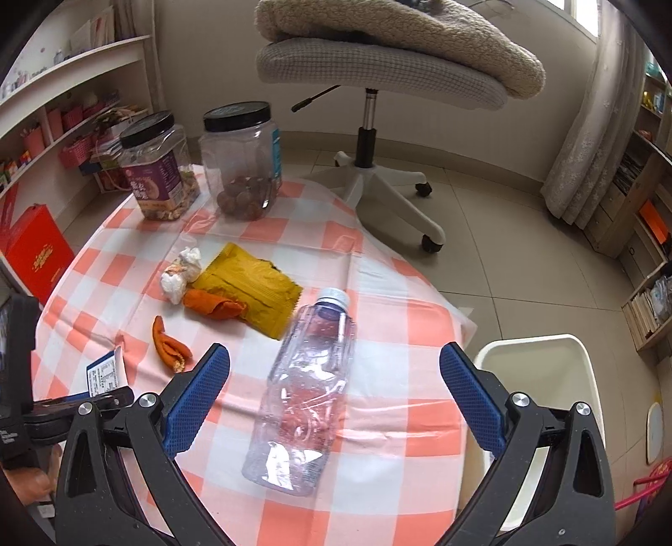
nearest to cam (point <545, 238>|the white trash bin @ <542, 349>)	the white trash bin @ <542, 349>
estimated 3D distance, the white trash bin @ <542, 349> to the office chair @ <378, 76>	44.5 centimetres
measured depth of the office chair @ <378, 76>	29.3 centimetres
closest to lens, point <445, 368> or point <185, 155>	point <445, 368>
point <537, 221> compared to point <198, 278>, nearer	point <198, 278>
